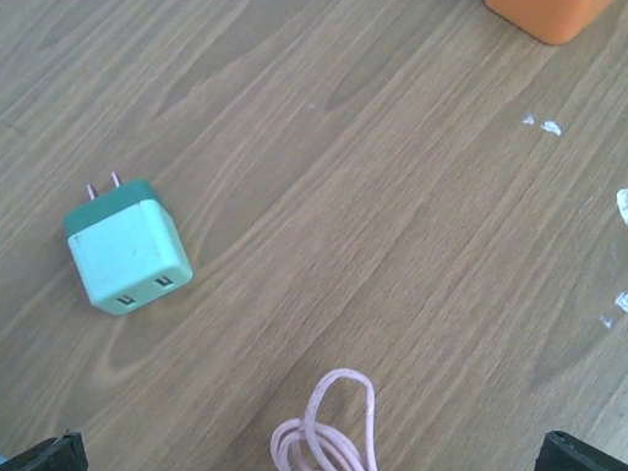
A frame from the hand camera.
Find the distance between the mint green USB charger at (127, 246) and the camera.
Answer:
approx. 0.195m
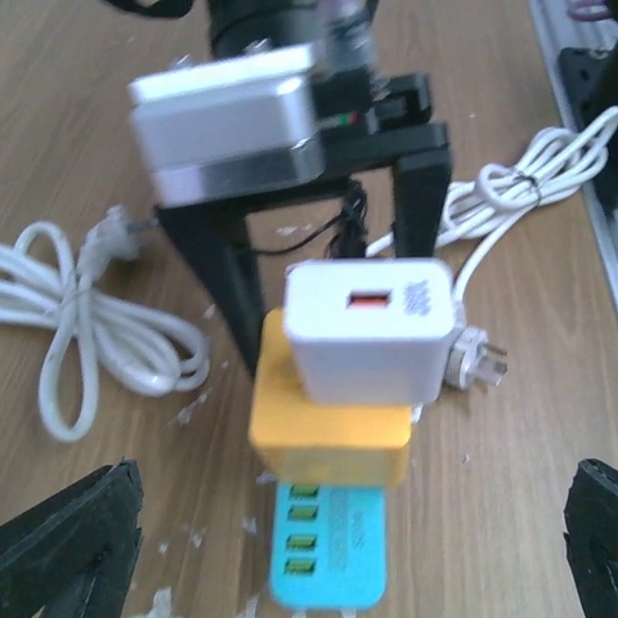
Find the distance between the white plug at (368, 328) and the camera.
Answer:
approx. 0.145m
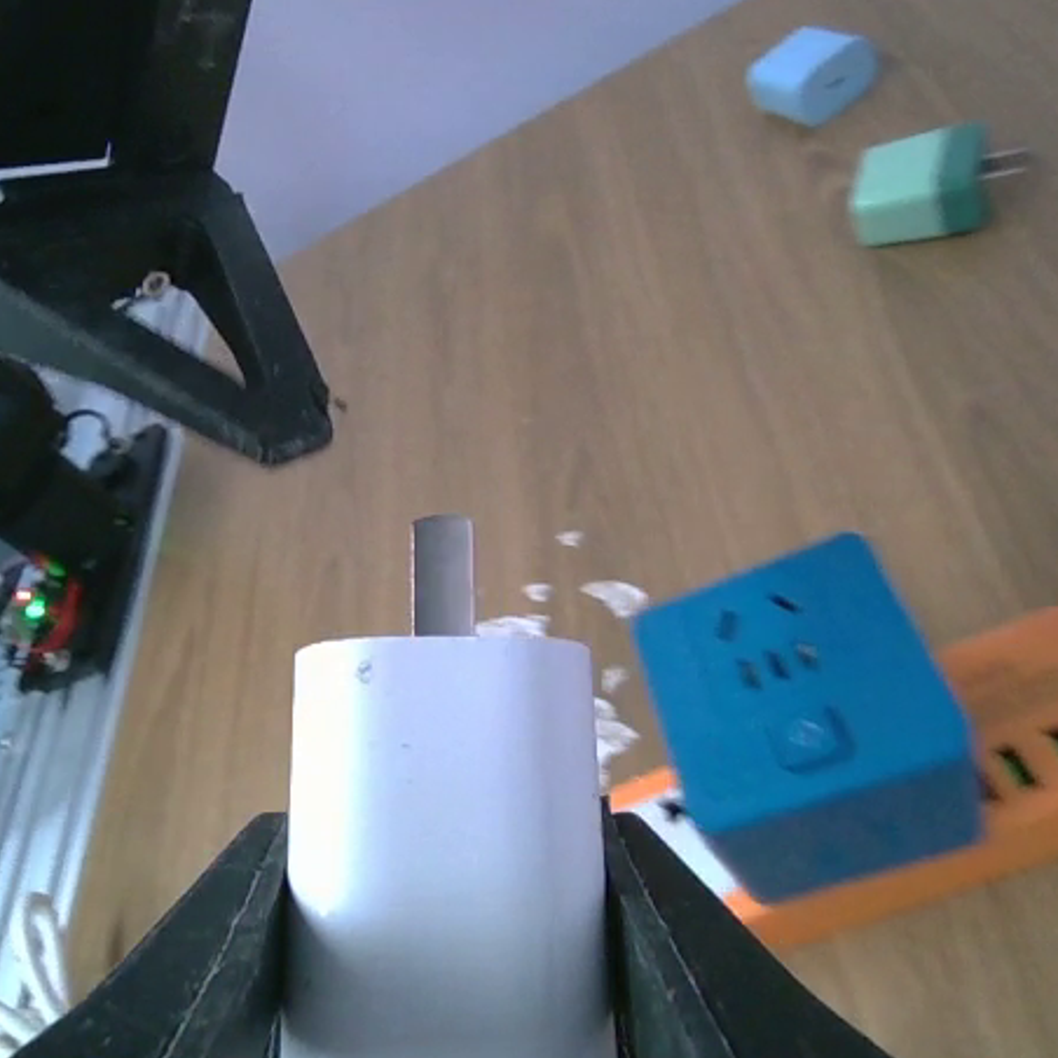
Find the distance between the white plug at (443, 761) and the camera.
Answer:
approx. 0.073m
